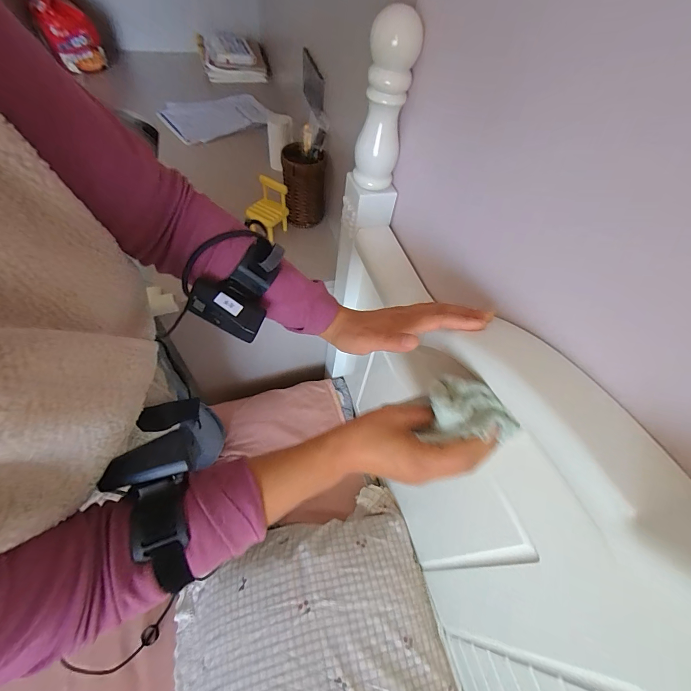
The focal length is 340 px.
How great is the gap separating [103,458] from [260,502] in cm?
11.7

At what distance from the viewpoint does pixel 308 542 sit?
0.64 metres

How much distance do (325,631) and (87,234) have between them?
0.65 m

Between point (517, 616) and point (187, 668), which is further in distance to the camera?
point (187, 668)

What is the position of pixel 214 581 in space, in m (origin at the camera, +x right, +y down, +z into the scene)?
(-0.240, 0.433, 0.628)

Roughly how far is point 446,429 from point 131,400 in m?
0.25

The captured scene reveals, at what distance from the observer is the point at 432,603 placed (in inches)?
24.23

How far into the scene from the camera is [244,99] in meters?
1.16

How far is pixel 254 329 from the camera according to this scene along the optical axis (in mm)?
323

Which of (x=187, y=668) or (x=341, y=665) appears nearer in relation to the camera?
(x=341, y=665)

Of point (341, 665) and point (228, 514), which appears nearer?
point (228, 514)

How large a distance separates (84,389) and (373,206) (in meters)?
0.45

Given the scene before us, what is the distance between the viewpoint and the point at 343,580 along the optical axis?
23.34 inches

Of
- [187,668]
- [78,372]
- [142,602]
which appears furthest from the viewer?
[187,668]

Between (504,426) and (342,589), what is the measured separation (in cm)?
48.5

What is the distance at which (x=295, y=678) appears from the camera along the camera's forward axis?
0.53 metres

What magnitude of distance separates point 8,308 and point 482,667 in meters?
0.67

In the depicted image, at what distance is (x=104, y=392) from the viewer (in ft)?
0.72

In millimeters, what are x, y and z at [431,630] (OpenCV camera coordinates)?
(148, 491, 589)

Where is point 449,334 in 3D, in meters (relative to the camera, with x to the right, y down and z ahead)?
(0.104, -0.011, 0.341)

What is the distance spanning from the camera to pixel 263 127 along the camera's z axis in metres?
1.04

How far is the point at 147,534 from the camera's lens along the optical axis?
24.3 centimetres

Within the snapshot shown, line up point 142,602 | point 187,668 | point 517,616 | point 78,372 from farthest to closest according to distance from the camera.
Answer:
point 187,668 → point 517,616 → point 142,602 → point 78,372
